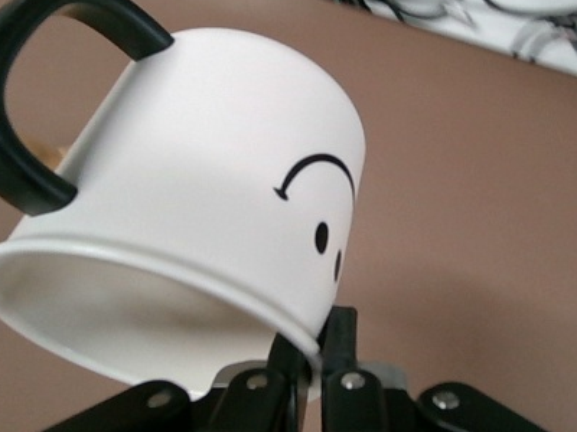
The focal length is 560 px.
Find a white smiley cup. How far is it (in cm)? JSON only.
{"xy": [183, 239], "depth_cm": 12.1}
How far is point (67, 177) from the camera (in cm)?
13.2
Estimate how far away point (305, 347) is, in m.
0.14
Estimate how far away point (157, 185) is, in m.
0.13
